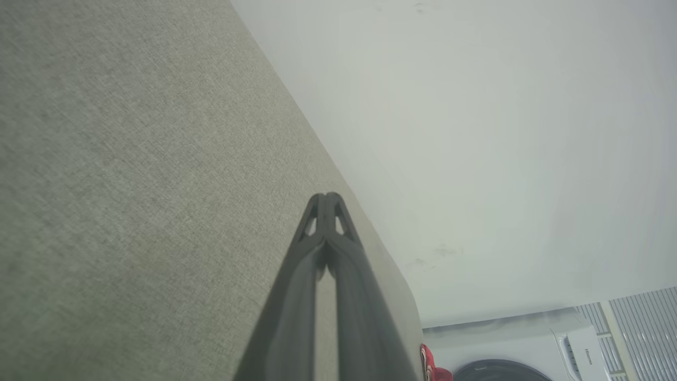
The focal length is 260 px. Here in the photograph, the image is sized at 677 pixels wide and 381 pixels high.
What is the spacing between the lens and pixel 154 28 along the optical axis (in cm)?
19.8

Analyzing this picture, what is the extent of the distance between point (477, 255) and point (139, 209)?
3.168 feet

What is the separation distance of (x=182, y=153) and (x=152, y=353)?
0.126 m

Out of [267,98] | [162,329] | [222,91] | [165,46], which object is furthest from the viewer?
[267,98]

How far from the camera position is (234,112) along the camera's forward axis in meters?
0.249

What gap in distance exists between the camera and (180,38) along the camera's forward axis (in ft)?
0.720

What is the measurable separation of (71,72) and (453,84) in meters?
0.614

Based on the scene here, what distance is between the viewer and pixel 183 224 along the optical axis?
0.558 ft

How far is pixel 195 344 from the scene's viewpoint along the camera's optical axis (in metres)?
0.155

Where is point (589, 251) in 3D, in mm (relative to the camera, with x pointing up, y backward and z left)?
(-227, -804, -816)

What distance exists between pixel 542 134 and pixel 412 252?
520 mm

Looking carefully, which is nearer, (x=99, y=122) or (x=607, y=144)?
(x=99, y=122)

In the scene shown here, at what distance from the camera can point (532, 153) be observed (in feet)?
2.095

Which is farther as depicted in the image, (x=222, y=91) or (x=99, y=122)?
(x=222, y=91)

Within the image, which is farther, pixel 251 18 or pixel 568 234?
pixel 568 234

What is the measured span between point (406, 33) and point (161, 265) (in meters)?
0.570

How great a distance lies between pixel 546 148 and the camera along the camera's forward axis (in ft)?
2.060

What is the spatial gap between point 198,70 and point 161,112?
0.066 m

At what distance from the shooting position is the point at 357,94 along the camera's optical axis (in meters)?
0.607

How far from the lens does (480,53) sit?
529 millimetres

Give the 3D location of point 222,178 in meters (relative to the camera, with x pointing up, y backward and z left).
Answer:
(0.003, -0.210, 0.094)

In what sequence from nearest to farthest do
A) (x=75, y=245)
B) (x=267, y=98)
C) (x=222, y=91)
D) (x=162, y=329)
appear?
(x=75, y=245) → (x=162, y=329) → (x=222, y=91) → (x=267, y=98)

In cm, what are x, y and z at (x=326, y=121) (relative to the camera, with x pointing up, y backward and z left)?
(15.2, -65.4, 3.1)
